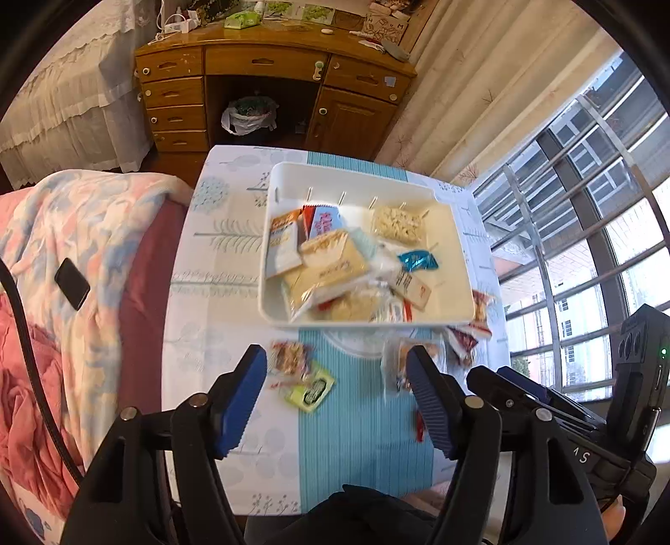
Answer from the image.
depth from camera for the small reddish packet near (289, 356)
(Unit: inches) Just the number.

12.8

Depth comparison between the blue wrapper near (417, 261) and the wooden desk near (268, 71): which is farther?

wooden desk

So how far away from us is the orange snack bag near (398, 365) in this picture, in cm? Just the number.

35.2

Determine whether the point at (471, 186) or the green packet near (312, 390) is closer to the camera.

green packet near (312, 390)

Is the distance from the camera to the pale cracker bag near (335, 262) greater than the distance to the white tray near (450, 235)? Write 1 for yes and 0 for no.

0

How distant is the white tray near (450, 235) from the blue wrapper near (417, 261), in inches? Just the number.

3.1

